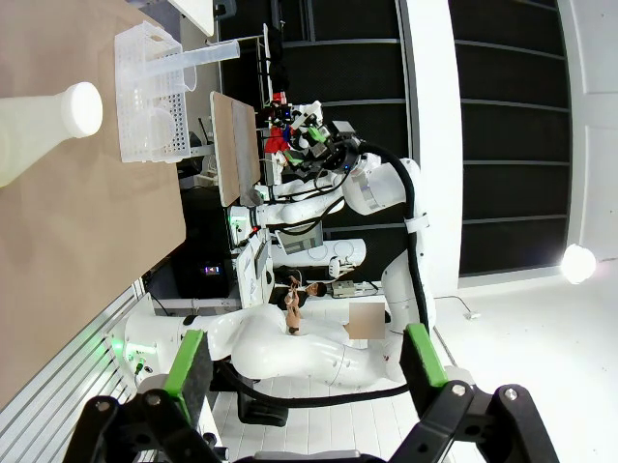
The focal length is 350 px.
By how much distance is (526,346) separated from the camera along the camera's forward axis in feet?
9.992

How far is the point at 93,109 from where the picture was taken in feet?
0.876

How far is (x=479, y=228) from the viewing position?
453.2 centimetres

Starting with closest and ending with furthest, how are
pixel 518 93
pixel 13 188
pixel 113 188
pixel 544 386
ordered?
1. pixel 13 188
2. pixel 113 188
3. pixel 544 386
4. pixel 518 93

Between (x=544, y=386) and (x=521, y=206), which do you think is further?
(x=521, y=206)

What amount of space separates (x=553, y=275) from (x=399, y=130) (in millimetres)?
3154

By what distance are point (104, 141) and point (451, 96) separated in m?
4.370

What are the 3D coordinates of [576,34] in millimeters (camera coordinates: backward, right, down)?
(-3356, 3874, -2884)

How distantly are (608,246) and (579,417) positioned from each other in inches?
111.49

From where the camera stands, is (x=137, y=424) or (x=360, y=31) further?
(x=360, y=31)

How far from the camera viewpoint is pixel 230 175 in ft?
6.183

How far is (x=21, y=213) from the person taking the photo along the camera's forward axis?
1.091 feet

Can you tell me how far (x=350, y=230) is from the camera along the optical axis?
4.779 metres

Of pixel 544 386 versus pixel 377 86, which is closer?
pixel 544 386

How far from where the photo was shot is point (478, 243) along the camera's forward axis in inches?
180.52

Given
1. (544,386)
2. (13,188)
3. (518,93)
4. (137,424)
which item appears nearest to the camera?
(137,424)

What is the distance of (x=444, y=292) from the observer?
4.628m

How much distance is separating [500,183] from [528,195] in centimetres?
55.3

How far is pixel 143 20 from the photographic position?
647mm

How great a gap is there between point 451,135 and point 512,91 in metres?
1.235

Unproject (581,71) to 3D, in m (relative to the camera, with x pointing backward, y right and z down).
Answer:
(-3.530, 3.931, -2.343)

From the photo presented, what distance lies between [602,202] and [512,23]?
9.241 feet

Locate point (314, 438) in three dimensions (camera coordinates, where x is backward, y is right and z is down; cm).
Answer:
(-226.0, 4.4, 151.8)
